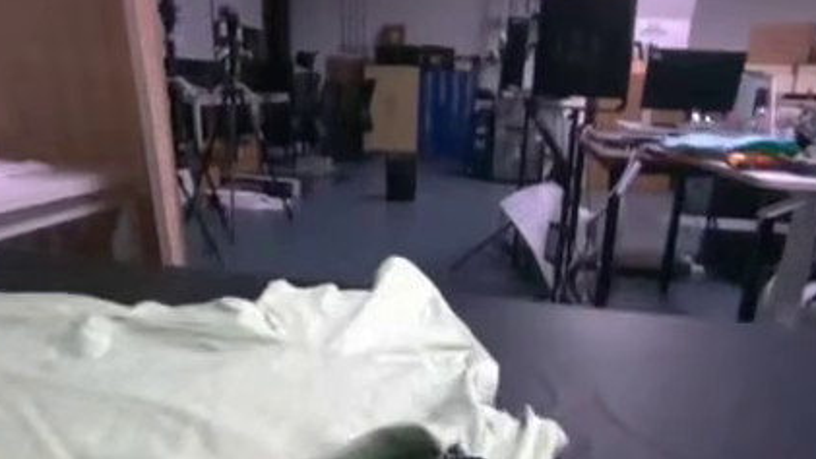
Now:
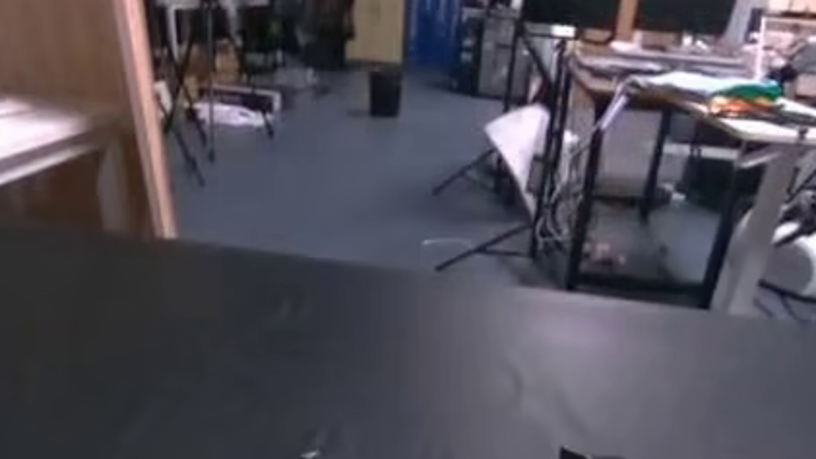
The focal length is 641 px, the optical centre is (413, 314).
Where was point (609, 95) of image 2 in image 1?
[624, 161]
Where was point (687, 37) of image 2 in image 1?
[695, 114]
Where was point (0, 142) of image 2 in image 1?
[14, 195]
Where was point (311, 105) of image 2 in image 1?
[329, 191]
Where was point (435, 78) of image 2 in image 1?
[449, 166]
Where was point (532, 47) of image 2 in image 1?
[544, 128]
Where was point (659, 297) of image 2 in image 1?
hidden
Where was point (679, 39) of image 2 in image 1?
[688, 116]
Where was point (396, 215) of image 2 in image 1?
hidden
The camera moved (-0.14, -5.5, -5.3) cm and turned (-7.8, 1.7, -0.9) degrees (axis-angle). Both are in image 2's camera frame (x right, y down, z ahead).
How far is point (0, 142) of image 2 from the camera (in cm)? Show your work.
Same point in image 1: (14, 195)
Lens distortion: small
Without the rotation = (14, 195) rotated by (7.8, -1.7, 0.9) degrees = (-26, 92)
Shift in y = 92 - 142 = -50 px
Pixels from centre = 92 - 314 = -222 px
Depth = (focal length * move down - pixels from centre * move ahead) / shift = (641 * (-5.5) - (-222) * (-5.3)) / (-50) = (-3525.5 - 1176.6) / (-50) = -4702.1 / (-50) = 94.0 cm
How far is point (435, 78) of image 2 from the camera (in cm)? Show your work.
Same point in image 1: (449, 166)
Lens distortion: small
Without the rotation = (449, 166) rotated by (7.8, -1.7, 0.9) degrees = (434, 71)
Shift in y = 71 - 78 = -7 px, too small to triangulate
Depth: about 656.7 cm
